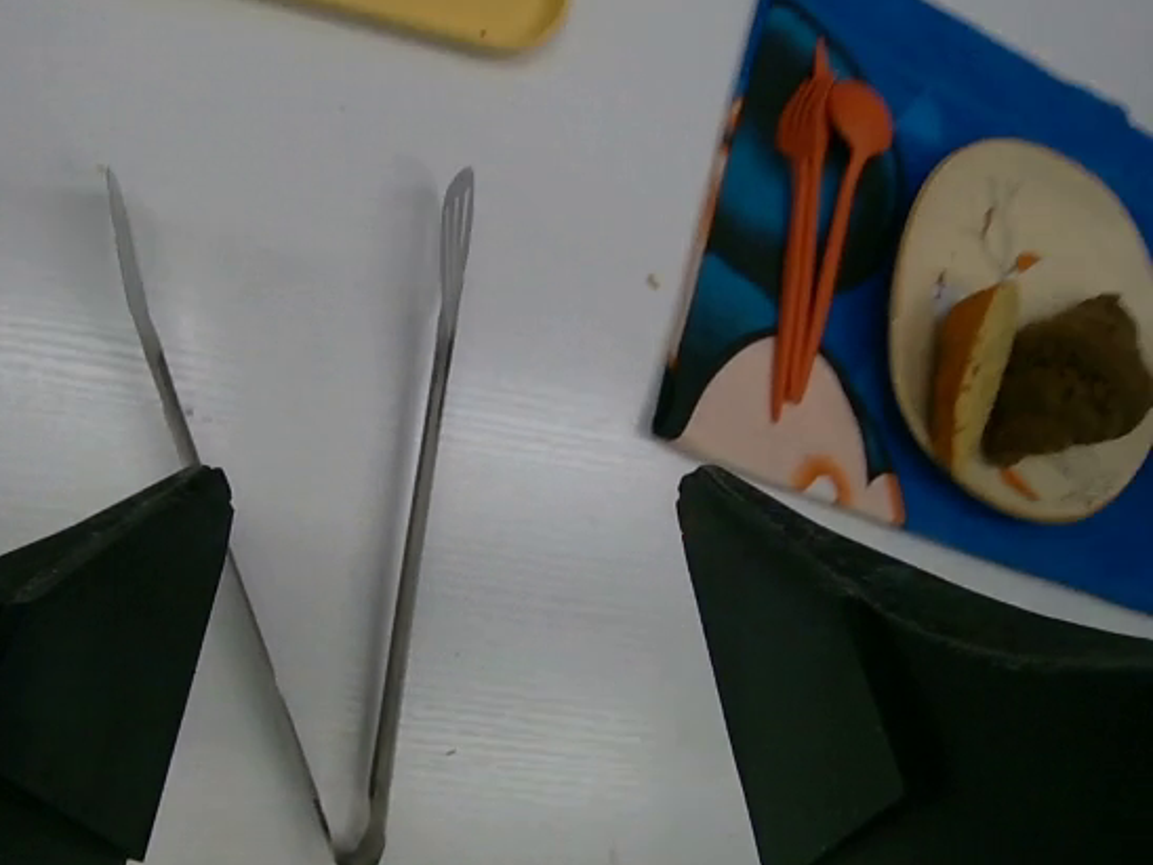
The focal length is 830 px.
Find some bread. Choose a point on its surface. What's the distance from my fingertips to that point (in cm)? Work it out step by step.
Where the fingertips would meet: at (453, 484), depth ≈ 14.9 cm
Bread: at (977, 329), depth ≈ 38.7 cm
Ahead = object depth − fingertip depth = 38.7 − 14.9 = 23.8 cm
Right of the fingertips ≈ 23.9 cm
Down from the fingertips ≈ -4.7 cm
Distance = √(ahead² + right² + down²) = √(23.8² + 23.9² + (-4.7)²) = 34.1 cm
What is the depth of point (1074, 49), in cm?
48.9
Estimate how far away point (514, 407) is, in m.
0.354
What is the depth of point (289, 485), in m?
0.321
